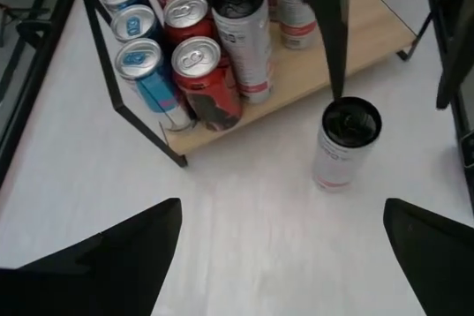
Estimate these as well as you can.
(1) Pulling the dark lid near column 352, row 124 to centre it in the picture: is the trailing edge its right or left side?
Solution: right
(2) Which way should the dark lid slide to get farther from the centre of the photo, left or right?
Solution: right
